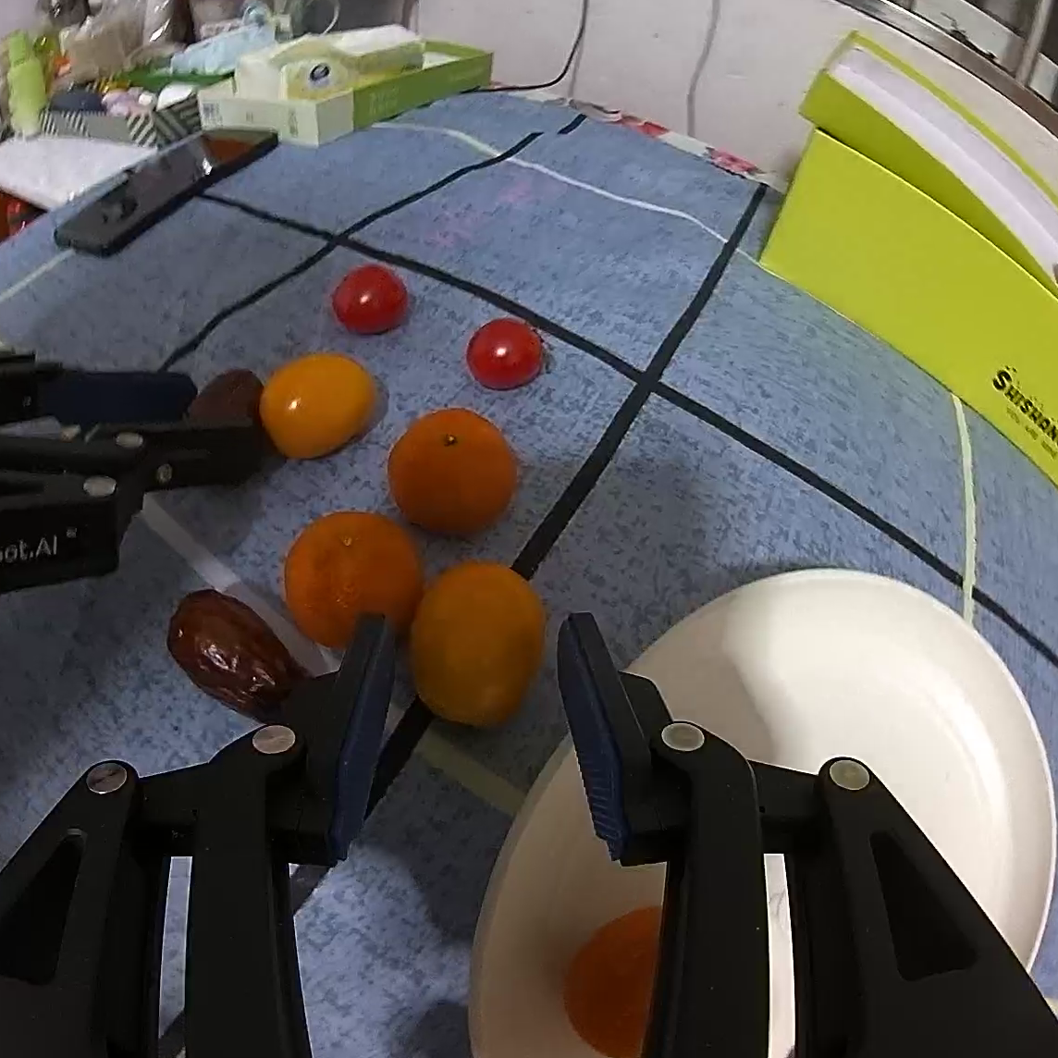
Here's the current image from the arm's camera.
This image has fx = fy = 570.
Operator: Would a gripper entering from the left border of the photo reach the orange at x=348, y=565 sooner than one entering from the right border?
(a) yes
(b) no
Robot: a
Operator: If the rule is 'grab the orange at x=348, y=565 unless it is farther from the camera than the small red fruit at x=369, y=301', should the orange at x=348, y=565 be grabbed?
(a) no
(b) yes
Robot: b
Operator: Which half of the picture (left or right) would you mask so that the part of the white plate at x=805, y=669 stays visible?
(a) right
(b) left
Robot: b
